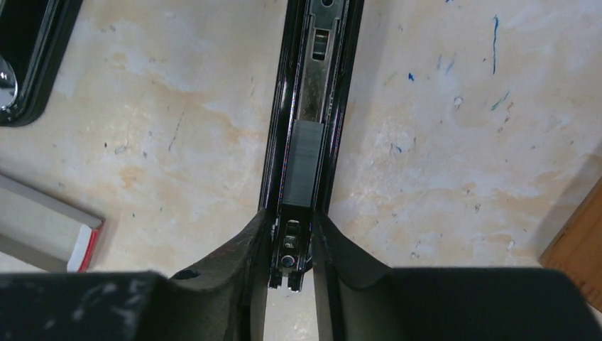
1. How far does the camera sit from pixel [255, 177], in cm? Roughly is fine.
Close to 16 centimeters.
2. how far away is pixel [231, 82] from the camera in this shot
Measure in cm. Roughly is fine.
About 15 centimeters.
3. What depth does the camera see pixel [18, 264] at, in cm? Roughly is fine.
It's 18 centimeters away.
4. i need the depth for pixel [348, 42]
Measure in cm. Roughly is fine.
Roughly 12 centimeters.
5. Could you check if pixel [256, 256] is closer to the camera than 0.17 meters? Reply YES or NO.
YES
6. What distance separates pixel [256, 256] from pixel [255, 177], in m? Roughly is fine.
Around 0.07 meters, point to point.
